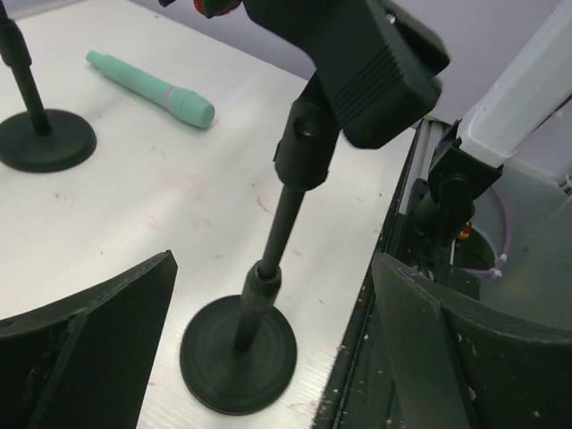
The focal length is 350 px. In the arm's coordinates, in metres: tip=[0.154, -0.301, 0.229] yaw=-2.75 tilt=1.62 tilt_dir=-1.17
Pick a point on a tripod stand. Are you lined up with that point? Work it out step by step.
Tripod stand: pixel (239, 352)
Spot straight below the gripper: (231, 401)
Error right in the picture ≈ 0.003 m
Error up in the picture ≈ 0.041 m
Picture right, in the arm's axes = (cos(yaw), sin(yaw)) = (cos(-2.75), sin(-2.75)) = (-0.924, -0.382)
Picture up, in the arm's axes = (-sin(yaw), cos(yaw)) = (0.382, -0.924)
Move = error right × picture right + error up × picture up = 0.003 × (-0.924, -0.382) + 0.041 × (0.382, -0.924) = (0.013, -0.039) m
Goal = tip + move = (0.154, -0.301) + (0.013, -0.039) = (0.167, -0.340) m
Length of the move = √(0.013² + (-0.039)²) = 0.041 m
Lined up (within 0.02 m)? 0.041 ≥ 0.02, so no
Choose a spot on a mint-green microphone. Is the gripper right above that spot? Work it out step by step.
Mint-green microphone: pixel (188, 106)
Spot straight below the gripper: (231, 401)
Error right in the picture ≈ -0.105 m
Error up in the picture ≈ 0.367 m
Picture right, in the arm's axes = (cos(yaw), sin(yaw)) = (cos(-2.75), sin(-2.75)) = (-0.924, -0.382)
Picture up, in the arm's axes = (-sin(yaw), cos(yaw)) = (0.382, -0.924)
Move = error right × picture right + error up × picture up = -0.105 × (-0.924, -0.382) + 0.367 × (0.382, -0.924) = (0.237, -0.299) m
Goal = tip + move = (0.154, -0.301) + (0.237, -0.299) = (0.391, -0.600) m
Length of the move = √(0.237² + (-0.299)²) = 0.382 m
Lined up (within 0.02 m)? 0.382 ≥ 0.02, so no
